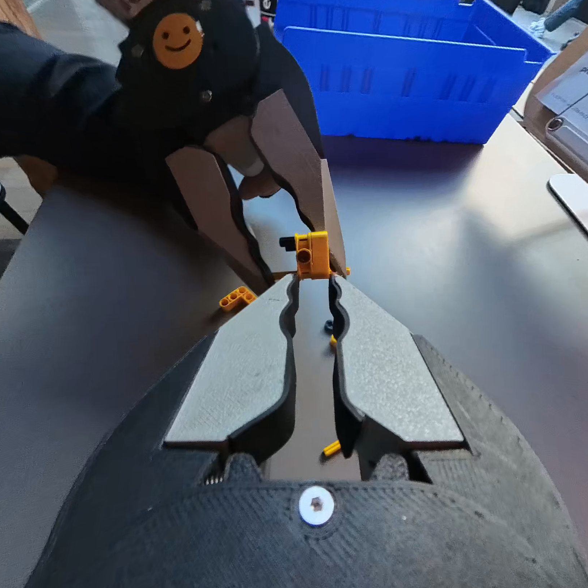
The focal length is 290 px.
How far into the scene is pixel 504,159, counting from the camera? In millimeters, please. 364 mm
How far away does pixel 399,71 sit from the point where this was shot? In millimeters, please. 308 mm
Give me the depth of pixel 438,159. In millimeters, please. 357 mm
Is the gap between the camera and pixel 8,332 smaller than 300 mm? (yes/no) yes
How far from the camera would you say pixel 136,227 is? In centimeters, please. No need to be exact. 27 cm
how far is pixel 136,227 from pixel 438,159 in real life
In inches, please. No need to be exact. 14 in
